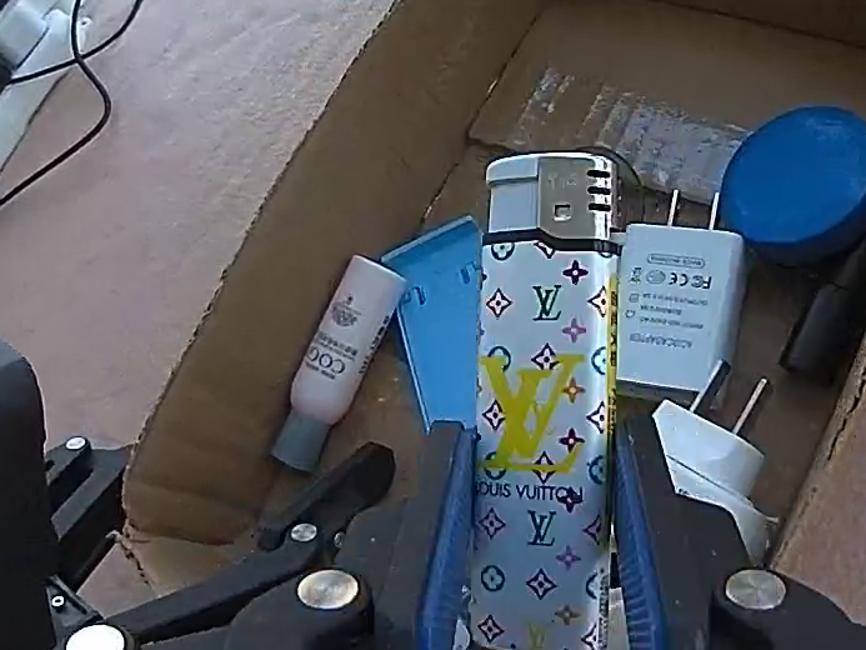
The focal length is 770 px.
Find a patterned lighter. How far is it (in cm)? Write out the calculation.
Location: (552, 229)
Edge pixels: (478, 401), (610, 407)
Size in the image = √((610 − 478)² + (407 − 401)²) = 132 px
True size ≈ 2.0 cm
Depth = focal length × true size / size in the image = 770 × 2.0 / 132 = 11.7 cm
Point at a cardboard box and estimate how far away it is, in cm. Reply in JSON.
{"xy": [644, 15], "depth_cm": 28.1}
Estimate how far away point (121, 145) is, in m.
0.371
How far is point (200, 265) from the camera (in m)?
0.310
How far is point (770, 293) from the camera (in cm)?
22.1
